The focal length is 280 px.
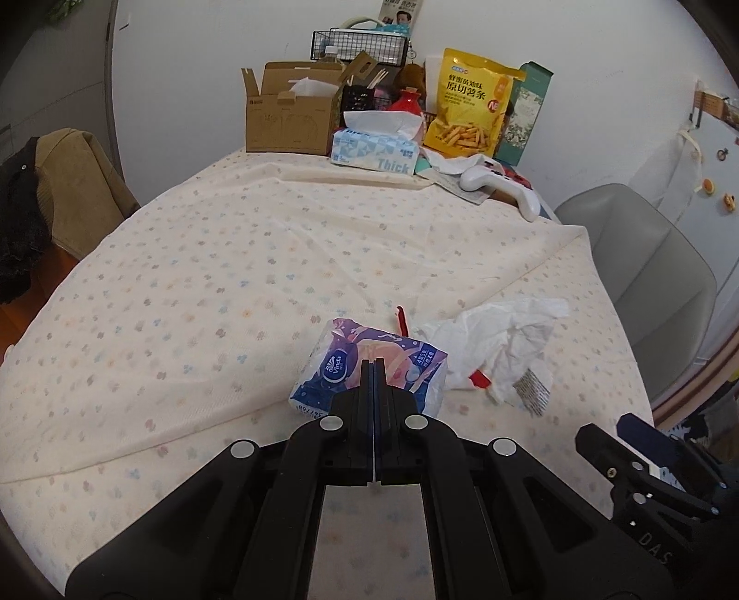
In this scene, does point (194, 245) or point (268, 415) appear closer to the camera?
point (268, 415)

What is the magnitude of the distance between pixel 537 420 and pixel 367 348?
0.15m

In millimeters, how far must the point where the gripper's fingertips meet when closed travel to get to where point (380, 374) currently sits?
19

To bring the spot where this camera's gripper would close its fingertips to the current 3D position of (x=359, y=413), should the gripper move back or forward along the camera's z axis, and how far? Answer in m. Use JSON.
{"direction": "back", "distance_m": 0.043}

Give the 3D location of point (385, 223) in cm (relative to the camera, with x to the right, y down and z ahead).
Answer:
(1.8, -7.9, 30.5)

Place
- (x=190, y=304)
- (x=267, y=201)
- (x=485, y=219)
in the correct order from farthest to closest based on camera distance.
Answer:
(x=485, y=219)
(x=267, y=201)
(x=190, y=304)

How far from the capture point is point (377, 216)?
337 mm

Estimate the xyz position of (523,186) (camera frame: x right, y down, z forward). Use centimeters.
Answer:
(28.0, -19.8, 43.3)

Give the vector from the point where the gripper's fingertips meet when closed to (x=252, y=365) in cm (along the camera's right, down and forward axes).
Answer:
(-7.7, 1.2, 4.5)

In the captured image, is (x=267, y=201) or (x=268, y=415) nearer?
(x=268, y=415)

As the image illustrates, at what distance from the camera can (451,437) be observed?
0.235ft

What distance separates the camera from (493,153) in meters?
0.71

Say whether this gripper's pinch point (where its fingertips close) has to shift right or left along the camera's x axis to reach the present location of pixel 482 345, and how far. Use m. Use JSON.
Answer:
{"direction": "right", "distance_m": 0.079}

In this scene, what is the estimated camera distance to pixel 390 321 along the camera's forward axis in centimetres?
22.4

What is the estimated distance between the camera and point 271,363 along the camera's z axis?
17.8cm

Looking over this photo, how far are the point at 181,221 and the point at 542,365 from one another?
0.40 m

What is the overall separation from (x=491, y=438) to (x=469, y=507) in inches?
5.71

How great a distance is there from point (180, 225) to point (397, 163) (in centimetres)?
32.9

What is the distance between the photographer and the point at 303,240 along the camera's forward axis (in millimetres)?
281

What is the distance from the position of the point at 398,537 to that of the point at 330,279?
0.21 metres

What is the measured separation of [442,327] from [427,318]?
0.103 feet

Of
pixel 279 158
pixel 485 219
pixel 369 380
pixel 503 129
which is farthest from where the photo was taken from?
pixel 503 129

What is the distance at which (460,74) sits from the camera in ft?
1.67

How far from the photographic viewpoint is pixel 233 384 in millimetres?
159

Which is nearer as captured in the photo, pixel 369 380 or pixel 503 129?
pixel 369 380

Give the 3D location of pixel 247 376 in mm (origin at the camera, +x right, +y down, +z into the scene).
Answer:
(-78, 52, 166)

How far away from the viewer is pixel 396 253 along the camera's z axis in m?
0.29
